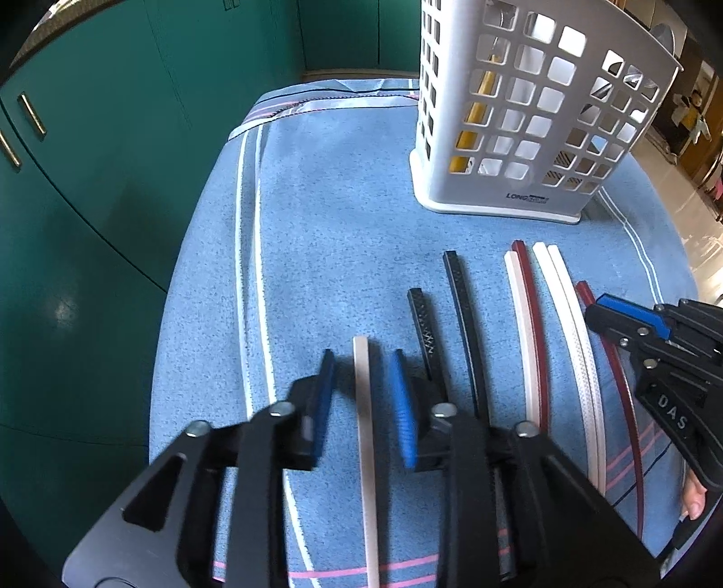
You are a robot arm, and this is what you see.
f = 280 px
Find a white slotted utensil basket and give the pixel. -> x=533, y=118
Give the pixel coordinates of the yellow-handled utensil. -> x=467, y=139
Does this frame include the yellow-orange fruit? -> No.
